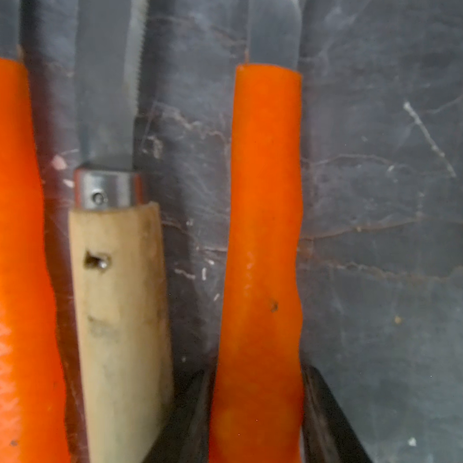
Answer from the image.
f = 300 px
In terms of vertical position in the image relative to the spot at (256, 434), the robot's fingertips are further up.
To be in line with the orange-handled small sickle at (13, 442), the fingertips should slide 67 mm left.
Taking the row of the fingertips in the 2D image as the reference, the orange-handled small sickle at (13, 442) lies below it.
